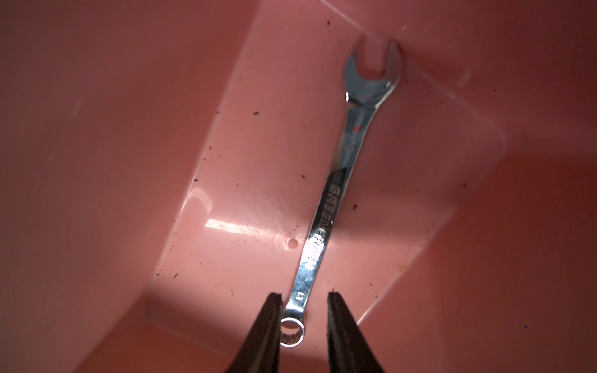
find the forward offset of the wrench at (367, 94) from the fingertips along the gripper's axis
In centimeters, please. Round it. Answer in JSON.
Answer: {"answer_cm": 5}
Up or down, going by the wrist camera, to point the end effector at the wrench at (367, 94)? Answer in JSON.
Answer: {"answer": "up"}
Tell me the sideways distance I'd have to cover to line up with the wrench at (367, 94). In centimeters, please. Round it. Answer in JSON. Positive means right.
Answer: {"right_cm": 3}
